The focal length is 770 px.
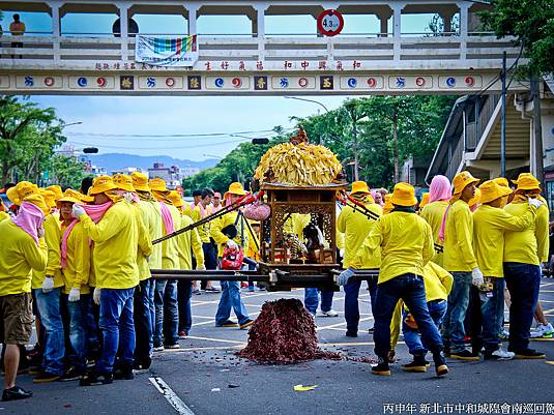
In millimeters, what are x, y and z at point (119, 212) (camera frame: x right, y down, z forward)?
(-1534, 50, 7508)

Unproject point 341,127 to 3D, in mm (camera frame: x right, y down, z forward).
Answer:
(4187, -5201, 50389)

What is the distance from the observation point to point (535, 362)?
8.40 metres

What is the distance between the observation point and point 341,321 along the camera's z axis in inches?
465

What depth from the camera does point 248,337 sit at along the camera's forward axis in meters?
10.0

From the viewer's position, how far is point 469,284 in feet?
28.4

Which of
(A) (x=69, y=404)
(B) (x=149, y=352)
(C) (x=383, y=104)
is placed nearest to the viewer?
(A) (x=69, y=404)

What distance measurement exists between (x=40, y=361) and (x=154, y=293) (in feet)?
5.11

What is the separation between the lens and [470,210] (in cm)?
907

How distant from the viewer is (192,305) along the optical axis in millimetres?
14048

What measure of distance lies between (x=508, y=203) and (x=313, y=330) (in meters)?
2.83

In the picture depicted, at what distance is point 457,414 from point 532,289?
286 centimetres

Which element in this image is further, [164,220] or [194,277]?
[164,220]

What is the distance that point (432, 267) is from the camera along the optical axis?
8479 millimetres

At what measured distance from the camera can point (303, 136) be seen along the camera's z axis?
350 inches

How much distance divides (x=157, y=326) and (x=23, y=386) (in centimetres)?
214

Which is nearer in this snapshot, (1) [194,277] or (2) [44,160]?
(1) [194,277]

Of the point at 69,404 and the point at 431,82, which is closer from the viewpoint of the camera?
the point at 69,404

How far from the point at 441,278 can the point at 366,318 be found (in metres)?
3.68

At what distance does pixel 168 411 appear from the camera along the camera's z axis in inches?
258

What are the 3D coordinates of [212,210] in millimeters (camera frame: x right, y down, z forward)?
(-1340, 65, 16097)

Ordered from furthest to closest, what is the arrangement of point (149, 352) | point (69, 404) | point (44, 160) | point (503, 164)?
point (44, 160) > point (503, 164) > point (149, 352) > point (69, 404)

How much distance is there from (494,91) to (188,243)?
21890 mm
